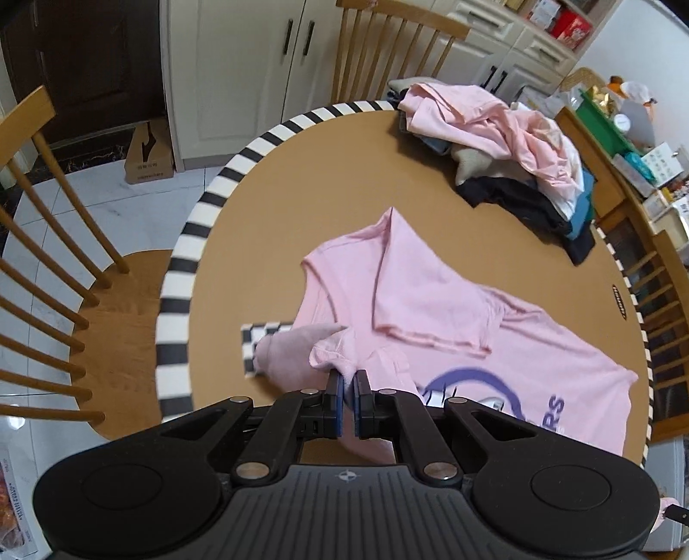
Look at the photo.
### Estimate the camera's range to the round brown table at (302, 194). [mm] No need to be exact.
378

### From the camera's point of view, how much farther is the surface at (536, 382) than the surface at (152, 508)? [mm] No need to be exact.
303

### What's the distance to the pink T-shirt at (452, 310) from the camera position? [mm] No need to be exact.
350

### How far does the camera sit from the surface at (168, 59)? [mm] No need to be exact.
720

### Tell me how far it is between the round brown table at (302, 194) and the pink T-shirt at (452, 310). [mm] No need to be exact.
225

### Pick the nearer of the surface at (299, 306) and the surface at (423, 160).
surface at (299, 306)

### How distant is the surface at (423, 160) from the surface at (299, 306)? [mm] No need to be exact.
327

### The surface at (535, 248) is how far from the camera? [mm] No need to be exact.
471

